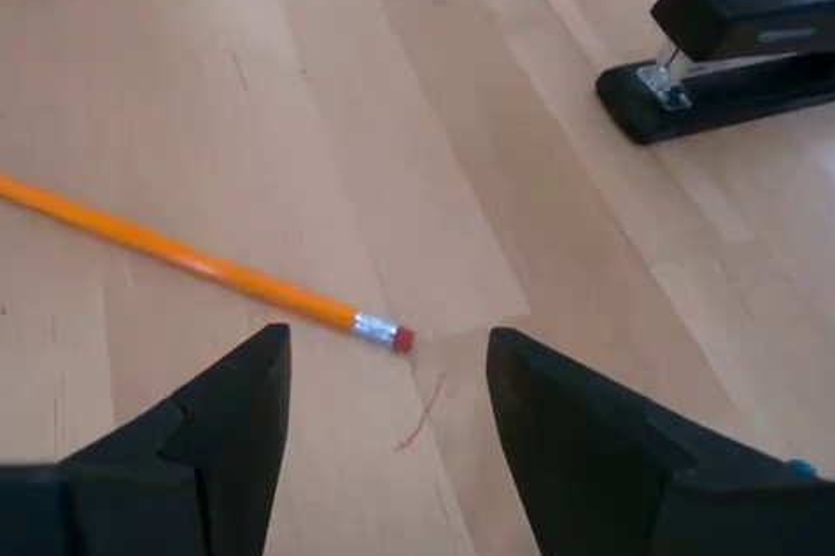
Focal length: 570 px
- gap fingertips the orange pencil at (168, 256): 11.3 cm
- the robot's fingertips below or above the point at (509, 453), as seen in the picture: above
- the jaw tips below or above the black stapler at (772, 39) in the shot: below
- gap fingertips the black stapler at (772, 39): 19.3 cm
